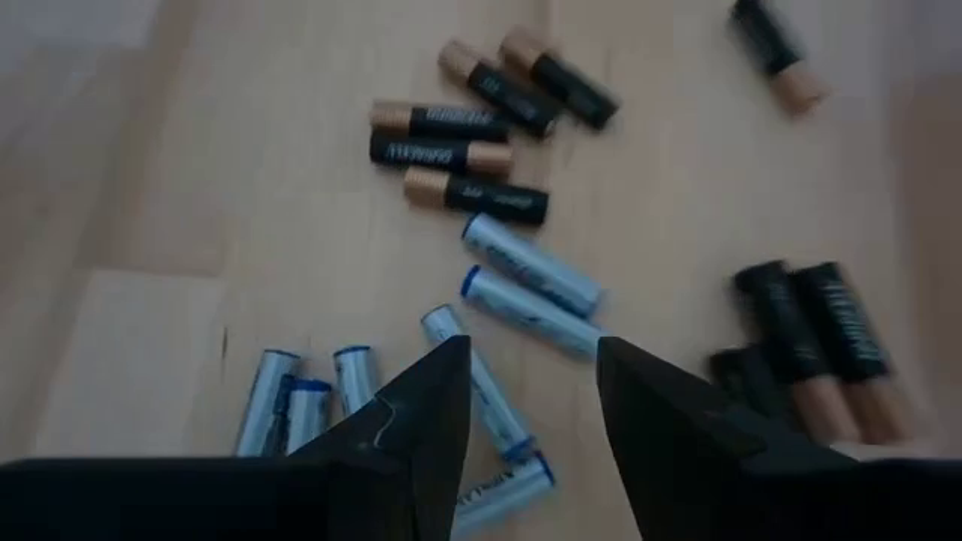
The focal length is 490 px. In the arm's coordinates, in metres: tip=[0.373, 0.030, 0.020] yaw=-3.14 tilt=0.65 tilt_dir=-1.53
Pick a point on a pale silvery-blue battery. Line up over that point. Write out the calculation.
Pale silvery-blue battery: pixel (489, 292)
Where the gripper would land: (525, 370)
Gap right in the image ≈ -0.010 m
Gap up in the image ≈ 0.020 m
Image right, in the arm's axes = (cos(yaw), sin(yaw)) = (cos(-3.14), sin(-3.14)) = (-1.000, -0.002)
Image up, in the arm's axes = (-sin(yaw), cos(yaw)) = (0.002, -1.000)
Move = gap right × image right + gap up × image up = -0.010 × (-1.000, -0.002) + 0.020 × (0.002, -1.000) = (0.010, -0.020) m
New position = tip + move = (0.373, 0.030) + (0.010, -0.020) = (0.383, 0.010) m
Distance to move = √(0.010² + (-0.020)²) = 0.022 m
Lined up before the move (within 0.02 m)? 0.022 ≥ 0.02, so no
